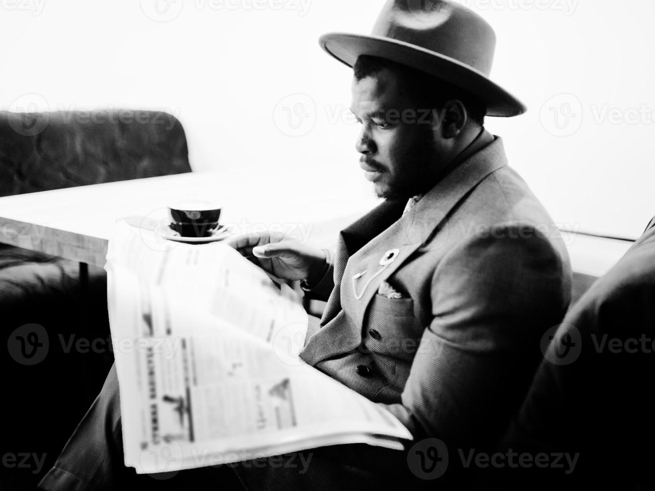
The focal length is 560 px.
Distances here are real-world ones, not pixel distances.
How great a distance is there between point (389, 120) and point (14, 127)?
183cm

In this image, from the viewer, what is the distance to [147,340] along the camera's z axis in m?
0.67

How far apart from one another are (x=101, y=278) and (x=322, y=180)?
2.92 ft

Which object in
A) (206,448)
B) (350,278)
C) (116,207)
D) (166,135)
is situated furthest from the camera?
(166,135)

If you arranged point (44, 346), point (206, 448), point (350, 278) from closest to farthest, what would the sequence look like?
point (206, 448) < point (350, 278) < point (44, 346)

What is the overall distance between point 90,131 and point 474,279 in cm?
217

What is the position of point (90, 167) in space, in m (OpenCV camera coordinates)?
(-1.02, -0.34, 2.40)

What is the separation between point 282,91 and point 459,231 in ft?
8.22

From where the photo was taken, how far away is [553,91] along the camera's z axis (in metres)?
2.06

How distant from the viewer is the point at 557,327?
0.68 metres

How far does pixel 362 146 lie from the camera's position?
88 cm

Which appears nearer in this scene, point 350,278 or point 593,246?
point 350,278

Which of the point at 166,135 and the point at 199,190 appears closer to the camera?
the point at 199,190

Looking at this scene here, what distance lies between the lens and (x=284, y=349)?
3.01 feet

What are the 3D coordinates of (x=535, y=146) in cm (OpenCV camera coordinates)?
(81, -38, 215)

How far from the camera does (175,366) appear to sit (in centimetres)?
67

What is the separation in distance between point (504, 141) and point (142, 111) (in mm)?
1681

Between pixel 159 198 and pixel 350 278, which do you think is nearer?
pixel 350 278

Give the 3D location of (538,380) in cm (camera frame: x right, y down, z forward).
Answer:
(24, 15, 62)

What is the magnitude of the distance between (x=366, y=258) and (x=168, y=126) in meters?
2.19

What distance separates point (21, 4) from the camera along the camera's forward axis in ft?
7.89

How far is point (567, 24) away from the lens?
1979mm

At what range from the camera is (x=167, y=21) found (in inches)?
116
